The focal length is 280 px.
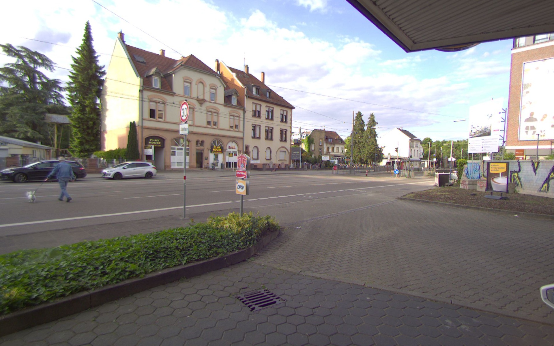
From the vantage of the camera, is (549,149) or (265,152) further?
(265,152)

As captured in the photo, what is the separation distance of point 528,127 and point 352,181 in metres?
23.2

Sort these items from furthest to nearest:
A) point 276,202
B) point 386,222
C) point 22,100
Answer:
point 22,100, point 276,202, point 386,222

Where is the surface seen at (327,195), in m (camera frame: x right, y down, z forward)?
(2.54, 1.03, 14.86)

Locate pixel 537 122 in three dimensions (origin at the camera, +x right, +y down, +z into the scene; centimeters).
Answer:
(2822, -554, 3109)

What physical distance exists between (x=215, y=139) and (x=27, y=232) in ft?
116

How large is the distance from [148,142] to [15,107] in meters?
44.6

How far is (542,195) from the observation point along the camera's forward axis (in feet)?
44.2

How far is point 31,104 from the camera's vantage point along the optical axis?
201 feet

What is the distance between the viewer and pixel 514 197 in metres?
12.0

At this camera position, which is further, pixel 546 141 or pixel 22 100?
pixel 22 100

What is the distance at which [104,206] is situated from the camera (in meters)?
9.86

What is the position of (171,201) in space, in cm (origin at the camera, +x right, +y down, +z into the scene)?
(-436, 101, 1153)

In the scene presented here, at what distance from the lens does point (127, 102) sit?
33815 millimetres

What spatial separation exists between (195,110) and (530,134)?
39.8 m

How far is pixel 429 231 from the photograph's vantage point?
6.79 m

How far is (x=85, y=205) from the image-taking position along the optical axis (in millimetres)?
10071

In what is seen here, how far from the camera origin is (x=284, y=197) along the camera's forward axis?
14055 millimetres

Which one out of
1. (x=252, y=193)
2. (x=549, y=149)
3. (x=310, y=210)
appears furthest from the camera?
(x=549, y=149)

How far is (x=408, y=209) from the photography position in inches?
401

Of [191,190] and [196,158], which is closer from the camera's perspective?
[191,190]

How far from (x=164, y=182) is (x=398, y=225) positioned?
15498mm

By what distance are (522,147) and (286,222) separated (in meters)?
36.4
